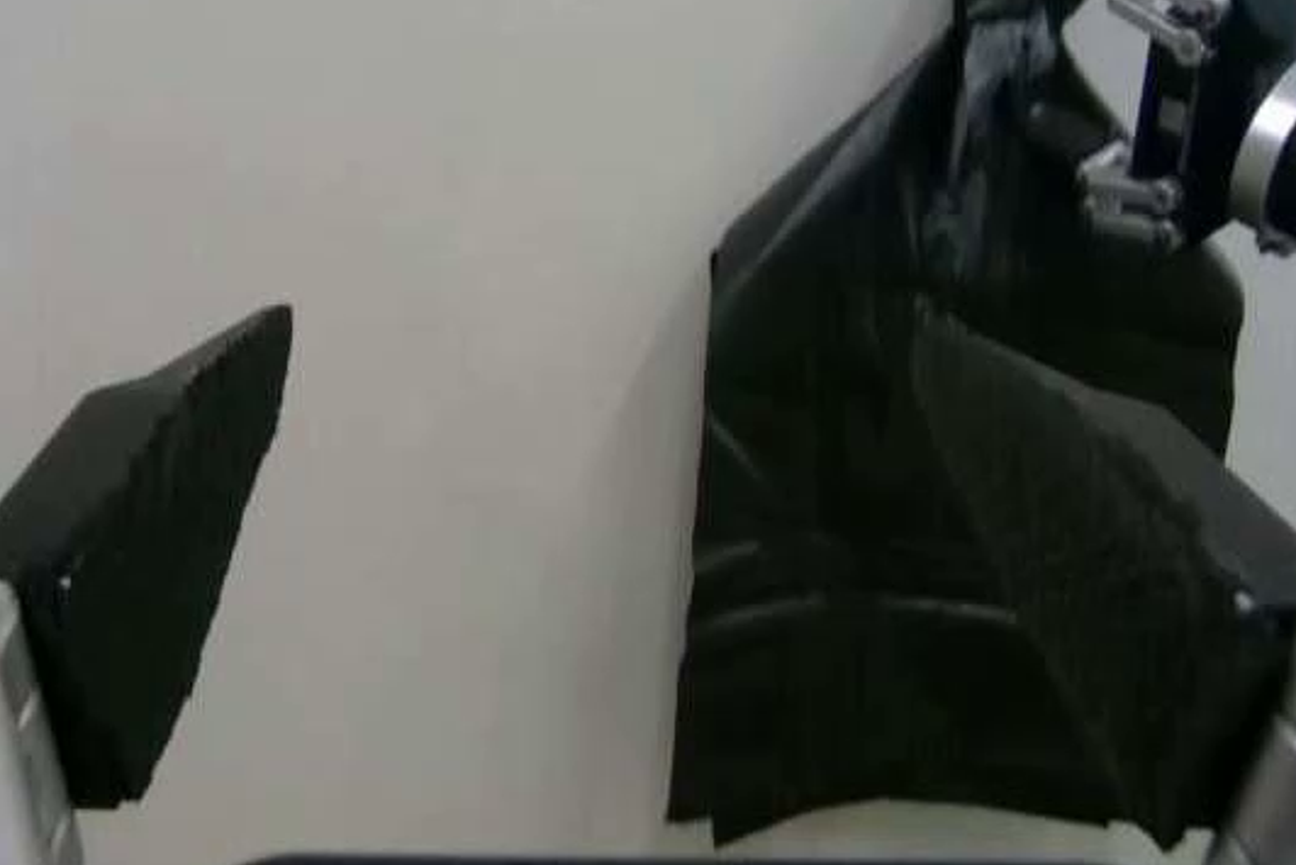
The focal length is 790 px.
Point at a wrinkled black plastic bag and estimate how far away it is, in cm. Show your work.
Pixel: (883, 649)
Edges: (708, 339), (1231, 380)
Size in pixels = √((1231 − 708)² + (380 − 339)²) = 525 px
Real size ≈ 32.1 cm
Depth = focal length × real size / size in pixels = 790 × 32.1 / 525 = 48.3 cm
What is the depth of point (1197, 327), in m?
0.467
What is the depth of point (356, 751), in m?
0.485
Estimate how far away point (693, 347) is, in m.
0.476
